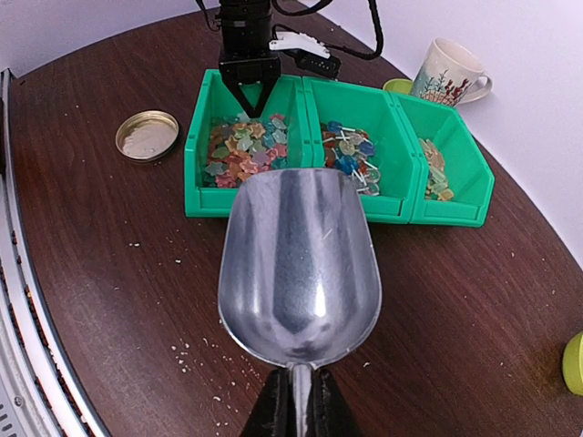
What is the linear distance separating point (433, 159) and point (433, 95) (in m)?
0.104

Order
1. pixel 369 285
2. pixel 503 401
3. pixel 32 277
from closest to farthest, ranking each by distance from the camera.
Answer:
1. pixel 369 285
2. pixel 32 277
3. pixel 503 401

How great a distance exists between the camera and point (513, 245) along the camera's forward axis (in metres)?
0.402

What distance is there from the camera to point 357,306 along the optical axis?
108 millimetres

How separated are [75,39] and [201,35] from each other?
27.4 cm

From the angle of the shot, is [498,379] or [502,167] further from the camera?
[502,167]

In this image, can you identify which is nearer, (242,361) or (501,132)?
(242,361)

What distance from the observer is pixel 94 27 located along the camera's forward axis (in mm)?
454

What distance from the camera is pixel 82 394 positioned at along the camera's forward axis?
21.1 centimetres

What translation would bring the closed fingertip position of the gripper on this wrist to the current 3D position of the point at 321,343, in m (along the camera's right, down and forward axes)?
(0.007, -0.009, 0.013)

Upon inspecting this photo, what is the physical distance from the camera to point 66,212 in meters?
0.295

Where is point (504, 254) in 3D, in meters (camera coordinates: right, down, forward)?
(0.311, 0.057, 0.389)

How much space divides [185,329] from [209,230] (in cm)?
10.8

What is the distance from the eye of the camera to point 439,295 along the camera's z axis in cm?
33.6

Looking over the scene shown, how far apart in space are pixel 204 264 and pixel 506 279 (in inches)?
15.91

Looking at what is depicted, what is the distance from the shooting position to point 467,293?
13.59 inches

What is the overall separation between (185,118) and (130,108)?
0.299 feet

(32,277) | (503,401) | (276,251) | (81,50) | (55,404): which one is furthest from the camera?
(81,50)

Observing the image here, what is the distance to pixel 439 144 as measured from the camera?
0.433 meters

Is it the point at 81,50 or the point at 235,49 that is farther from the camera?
the point at 81,50

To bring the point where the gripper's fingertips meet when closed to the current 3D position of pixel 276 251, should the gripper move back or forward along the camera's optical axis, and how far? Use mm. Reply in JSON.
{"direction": "forward", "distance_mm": 38}

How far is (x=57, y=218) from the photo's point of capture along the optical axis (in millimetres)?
289

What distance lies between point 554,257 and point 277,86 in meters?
0.537

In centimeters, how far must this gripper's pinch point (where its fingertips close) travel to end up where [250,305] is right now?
3.4

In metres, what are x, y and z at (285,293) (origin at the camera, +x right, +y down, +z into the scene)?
(-0.004, 0.030, 0.120)

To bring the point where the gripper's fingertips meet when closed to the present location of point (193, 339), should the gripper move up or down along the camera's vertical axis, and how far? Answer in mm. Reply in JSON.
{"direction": "down", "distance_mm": 61}

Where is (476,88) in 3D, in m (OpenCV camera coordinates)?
(0.315, -0.223, 0.445)
